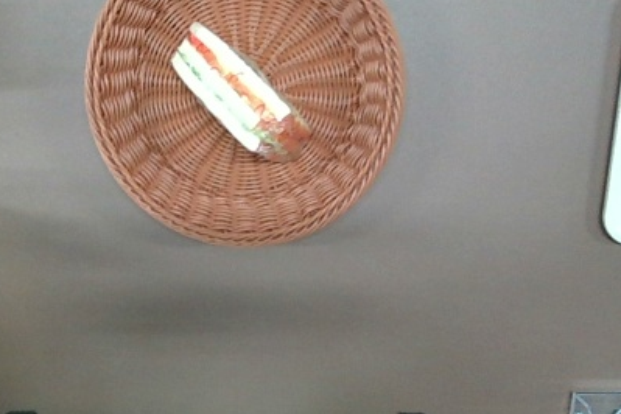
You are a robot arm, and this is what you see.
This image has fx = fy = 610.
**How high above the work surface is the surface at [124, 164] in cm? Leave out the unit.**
4.8

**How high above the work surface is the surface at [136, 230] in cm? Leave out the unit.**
0.0

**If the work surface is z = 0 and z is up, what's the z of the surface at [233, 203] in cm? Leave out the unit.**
2.0

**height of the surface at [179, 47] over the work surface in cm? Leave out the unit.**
3.6

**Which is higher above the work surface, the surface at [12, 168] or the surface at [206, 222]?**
surface at [206, 222]

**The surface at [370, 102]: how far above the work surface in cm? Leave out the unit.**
3.3

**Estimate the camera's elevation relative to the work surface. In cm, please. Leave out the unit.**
62.1

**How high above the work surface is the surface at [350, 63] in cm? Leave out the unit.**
1.6

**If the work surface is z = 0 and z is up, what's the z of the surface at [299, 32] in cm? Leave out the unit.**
1.5

